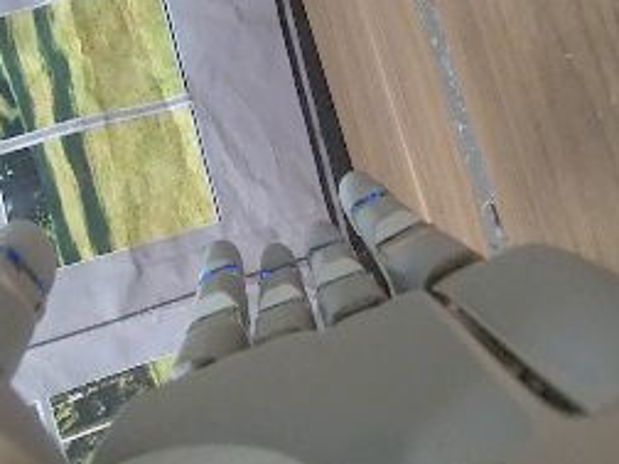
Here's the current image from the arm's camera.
Query: Estimate the camera's range to the spot at (595, 47). Measure in inches. Number only.
Result: 7.5
Query: Estimate the true distance between the spot at (74, 8) and the spot at (440, 13). Measure in inches. Number only.
Result: 14.8
Query: Distance of the spot at (502, 222) from the lens? Measure in inches. Number only.
Result: 11.4
Query: What's the additional depth of the spot at (440, 13) compared with the spot at (553, 92)? Measure in inches. Number only.
Result: 2.5
Query: How much distance separates the camera from the spot at (74, 8)? Measure in inches. Number only.
Result: 19.6
Query: At what distance from the camera does the spot at (268, 217) appear? Measure in inches. Number only.
Result: 21.3
Query: Depth to the spot at (114, 379), please. Measure in inches. Number only.
Result: 19.5
